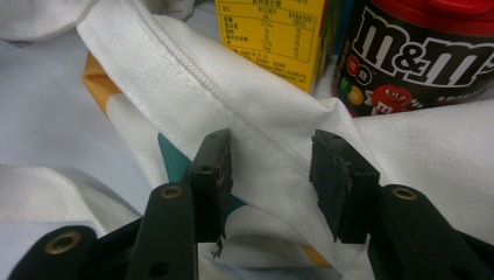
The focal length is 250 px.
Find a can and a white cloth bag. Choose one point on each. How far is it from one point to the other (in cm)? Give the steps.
Can: pixel (416, 61), depth ≈ 9.3 cm
White cloth bag: pixel (198, 91), depth ≈ 9.9 cm
Offset in the image plane ≈ 8.2 cm
Depth offset = 9.9 - 9.3 = 0.6 cm
Total distance = sqrt(offset in the image plane^2 + depth offset^2) = sqrt(8.2^2 + 0.6^2) = 8.2 cm
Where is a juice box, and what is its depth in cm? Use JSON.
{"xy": [276, 32], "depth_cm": 10.5}
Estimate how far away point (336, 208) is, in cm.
7.0
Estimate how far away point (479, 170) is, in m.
0.082
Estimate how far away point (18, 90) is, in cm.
16.5
